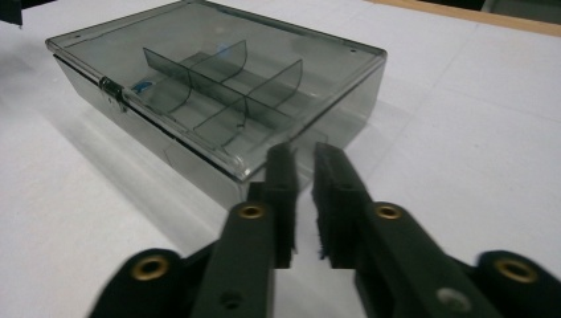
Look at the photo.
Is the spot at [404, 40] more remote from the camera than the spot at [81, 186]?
yes

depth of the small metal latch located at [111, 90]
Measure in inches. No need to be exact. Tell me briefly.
6 inches, roughly.

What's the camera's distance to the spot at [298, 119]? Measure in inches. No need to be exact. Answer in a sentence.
The camera is 5 inches from the spot at [298, 119].

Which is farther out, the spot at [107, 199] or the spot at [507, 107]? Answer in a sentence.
The spot at [507, 107] is further away.

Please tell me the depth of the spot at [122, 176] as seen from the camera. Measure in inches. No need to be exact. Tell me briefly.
Depth: 7 inches.

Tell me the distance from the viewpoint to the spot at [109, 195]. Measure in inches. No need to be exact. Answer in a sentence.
It's roughly 6 inches from the lens.

